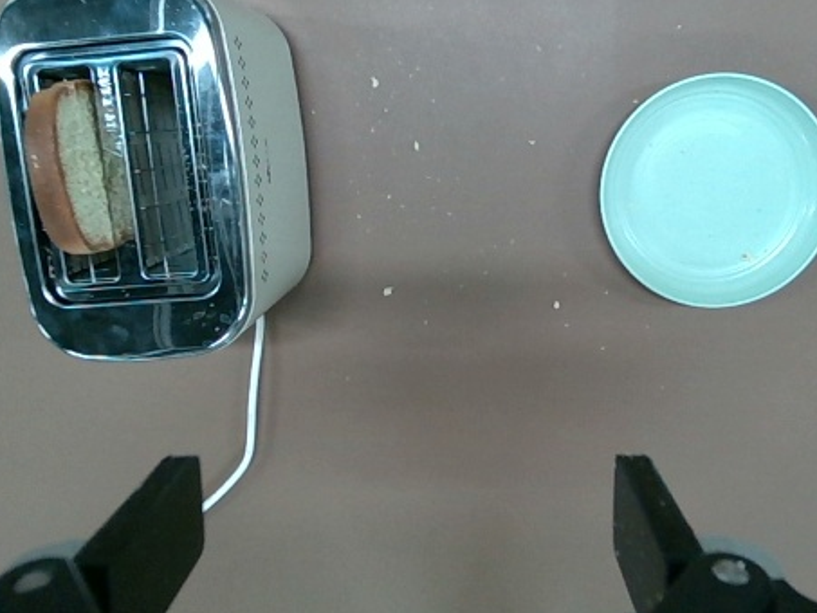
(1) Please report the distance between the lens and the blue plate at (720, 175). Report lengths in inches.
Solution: Roughly 23.5 in from the viewpoint.
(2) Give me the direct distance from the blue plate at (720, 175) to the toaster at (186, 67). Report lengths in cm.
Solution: ~43.2 cm
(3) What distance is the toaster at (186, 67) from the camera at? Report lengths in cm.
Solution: Depth: 42.9 cm.
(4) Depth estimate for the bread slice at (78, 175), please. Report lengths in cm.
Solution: 40.7 cm.
